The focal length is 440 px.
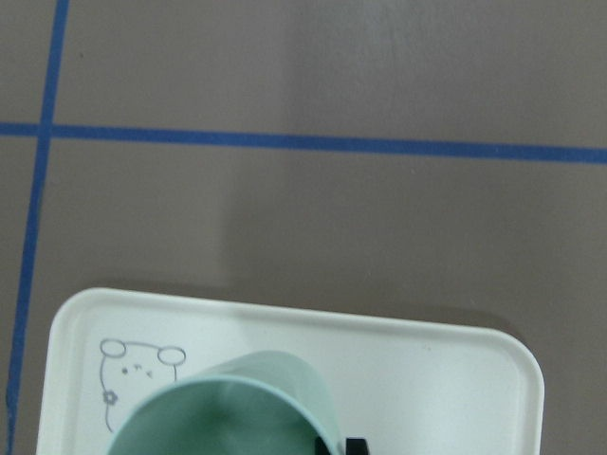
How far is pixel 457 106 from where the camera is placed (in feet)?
0.92

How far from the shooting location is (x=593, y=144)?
271 millimetres

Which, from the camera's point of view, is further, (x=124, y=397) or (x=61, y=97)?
(x=61, y=97)

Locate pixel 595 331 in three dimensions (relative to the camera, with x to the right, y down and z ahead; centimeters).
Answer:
(17.7, 6.4, 26.5)

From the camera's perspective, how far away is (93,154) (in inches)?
12.17

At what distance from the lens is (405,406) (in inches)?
10.72

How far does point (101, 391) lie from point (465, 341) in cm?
24.0

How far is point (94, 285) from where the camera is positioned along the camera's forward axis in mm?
304

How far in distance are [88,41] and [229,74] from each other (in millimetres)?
109

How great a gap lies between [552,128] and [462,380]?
167mm

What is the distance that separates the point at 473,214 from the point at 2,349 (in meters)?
0.34

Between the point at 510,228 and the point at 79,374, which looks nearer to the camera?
the point at 510,228

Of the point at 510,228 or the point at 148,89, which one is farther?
the point at 148,89

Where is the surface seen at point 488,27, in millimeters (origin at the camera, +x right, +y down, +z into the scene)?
(120, -129, 282)

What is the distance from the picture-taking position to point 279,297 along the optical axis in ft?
0.95

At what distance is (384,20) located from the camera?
11.43 inches

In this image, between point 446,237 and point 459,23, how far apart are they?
0.460 feet

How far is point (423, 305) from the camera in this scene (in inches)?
10.94

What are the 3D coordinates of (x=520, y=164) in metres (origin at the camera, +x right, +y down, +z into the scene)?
(0.136, -0.039, 0.275)

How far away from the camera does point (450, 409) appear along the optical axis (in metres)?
0.27

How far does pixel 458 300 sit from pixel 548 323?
0.06 metres
